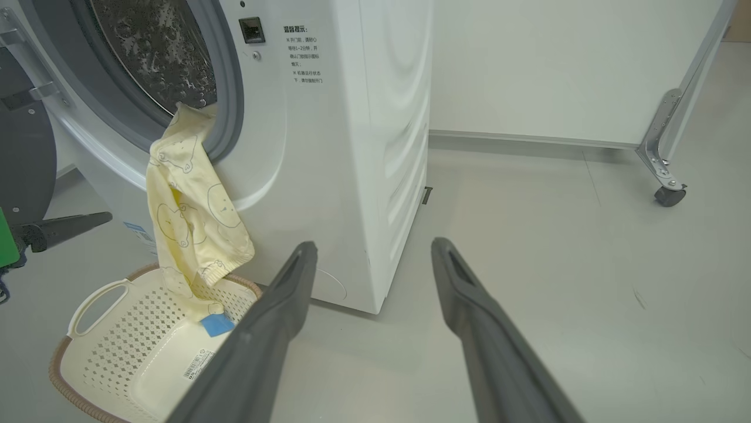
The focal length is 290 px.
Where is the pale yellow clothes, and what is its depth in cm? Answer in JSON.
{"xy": [188, 217], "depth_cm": 46.2}
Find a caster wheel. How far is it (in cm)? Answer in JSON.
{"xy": [668, 194], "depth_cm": 68.5}
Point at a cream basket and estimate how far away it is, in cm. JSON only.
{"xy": [117, 340], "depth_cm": 47.5}
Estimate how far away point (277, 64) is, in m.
0.280
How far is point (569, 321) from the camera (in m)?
0.512
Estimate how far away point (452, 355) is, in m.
0.485
